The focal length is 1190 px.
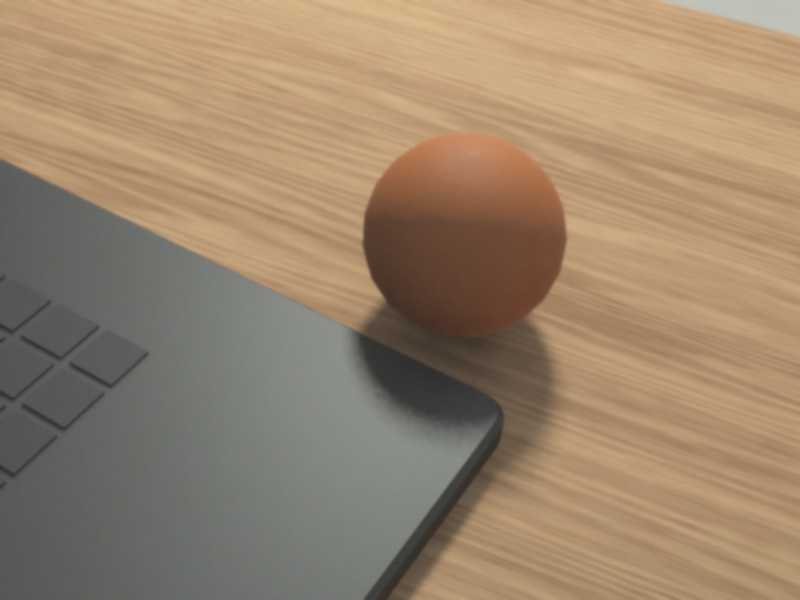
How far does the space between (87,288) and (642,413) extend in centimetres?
17.4

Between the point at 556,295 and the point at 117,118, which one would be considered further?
the point at 117,118

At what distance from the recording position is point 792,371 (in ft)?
1.23

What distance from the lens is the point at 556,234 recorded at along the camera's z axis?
1.143 ft

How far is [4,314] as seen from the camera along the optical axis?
1.166 ft

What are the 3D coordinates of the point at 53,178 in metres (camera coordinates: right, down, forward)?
(-0.123, -0.043, 0.423)

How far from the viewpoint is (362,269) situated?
0.40m

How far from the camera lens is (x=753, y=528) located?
1.085ft

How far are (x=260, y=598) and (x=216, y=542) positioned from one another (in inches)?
0.80

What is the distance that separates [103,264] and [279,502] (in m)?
0.11

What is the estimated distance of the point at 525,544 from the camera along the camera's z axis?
0.32 m

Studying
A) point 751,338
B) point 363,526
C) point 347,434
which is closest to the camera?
point 363,526

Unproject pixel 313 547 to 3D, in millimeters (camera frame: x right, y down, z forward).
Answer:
(-22, 63, 304)

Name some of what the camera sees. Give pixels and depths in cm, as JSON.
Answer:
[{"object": "ball", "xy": [464, 235], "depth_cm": 33.4}]

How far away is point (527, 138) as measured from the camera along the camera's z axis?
0.46 metres

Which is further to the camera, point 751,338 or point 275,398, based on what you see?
point 751,338

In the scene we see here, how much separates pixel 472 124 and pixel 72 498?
0.735 ft

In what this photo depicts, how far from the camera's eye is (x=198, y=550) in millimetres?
301
